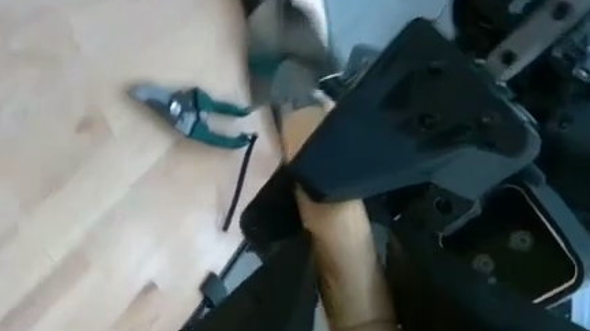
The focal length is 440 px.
What's the spatial distance between the wooden handle near column 346, row 290 and the point at column 473, row 98 (millimeters)? About 68 mm
which one closer to camera, the point at column 473, row 98 or the wooden handle near column 346, row 290? The wooden handle near column 346, row 290
Estimate the distance from the camera to the point at column 297, row 255. In millimeters, please. About 88 mm
which one closer to camera, the point at column 162, row 18 or the point at column 364, row 145? The point at column 364, row 145
distance from the point at column 162, row 18 to the point at column 409, row 266 (millimeters)? About 357 mm
